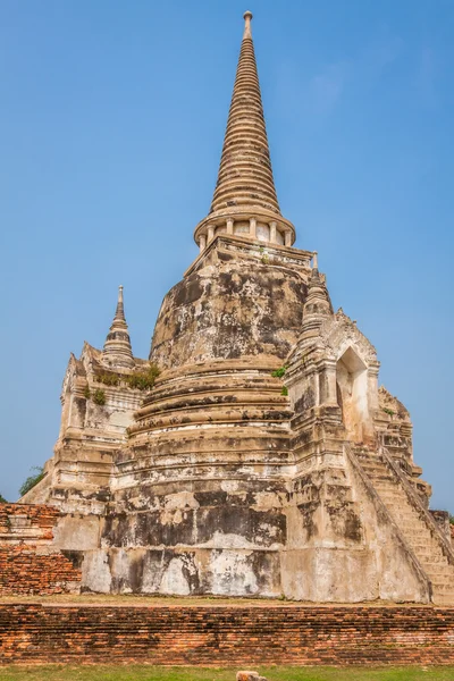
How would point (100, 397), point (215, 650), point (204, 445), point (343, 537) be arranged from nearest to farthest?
point (215, 650) → point (343, 537) → point (204, 445) → point (100, 397)

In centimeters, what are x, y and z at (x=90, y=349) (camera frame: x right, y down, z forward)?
(-406, 25, 2134)

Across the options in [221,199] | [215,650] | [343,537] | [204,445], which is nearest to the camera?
[215,650]

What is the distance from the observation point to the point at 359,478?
574 inches

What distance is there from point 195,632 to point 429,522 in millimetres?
6510

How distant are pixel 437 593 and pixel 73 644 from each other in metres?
6.83

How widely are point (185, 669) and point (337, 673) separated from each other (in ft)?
6.39

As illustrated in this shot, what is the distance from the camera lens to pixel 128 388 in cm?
2055

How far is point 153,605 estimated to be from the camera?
11.1 metres

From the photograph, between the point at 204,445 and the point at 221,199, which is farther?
the point at 221,199

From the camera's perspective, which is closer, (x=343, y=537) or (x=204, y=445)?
(x=343, y=537)

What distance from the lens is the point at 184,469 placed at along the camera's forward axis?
55.0 feet

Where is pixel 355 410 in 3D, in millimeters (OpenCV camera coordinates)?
(3139, 1701, 17531)

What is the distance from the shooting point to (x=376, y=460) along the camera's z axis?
1623cm

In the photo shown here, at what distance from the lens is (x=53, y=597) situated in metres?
15.0

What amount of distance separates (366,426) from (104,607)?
892 cm

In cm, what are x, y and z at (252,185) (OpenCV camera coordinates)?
(85, -518, 2405)

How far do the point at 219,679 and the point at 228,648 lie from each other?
1161 millimetres

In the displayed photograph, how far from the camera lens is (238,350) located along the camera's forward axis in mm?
19484

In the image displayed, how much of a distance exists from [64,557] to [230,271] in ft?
29.5

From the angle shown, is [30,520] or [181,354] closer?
[30,520]

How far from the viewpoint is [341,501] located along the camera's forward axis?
1452cm

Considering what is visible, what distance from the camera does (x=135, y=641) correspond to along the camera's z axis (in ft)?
31.5
